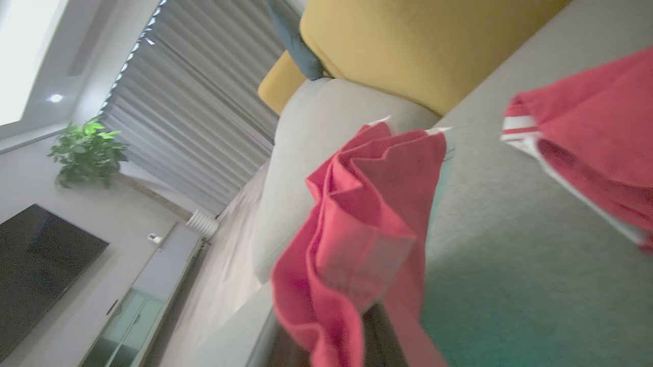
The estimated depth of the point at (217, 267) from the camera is two hundred twenty-eight centimetres.
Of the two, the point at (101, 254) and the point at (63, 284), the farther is the point at (101, 254).
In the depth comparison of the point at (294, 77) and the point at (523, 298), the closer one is the point at (523, 298).
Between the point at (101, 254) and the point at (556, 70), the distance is three hundred twenty-four centimetres.
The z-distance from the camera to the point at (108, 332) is one hundred seventy-seven centimetres.
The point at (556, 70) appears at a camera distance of twenty-one centimetres.
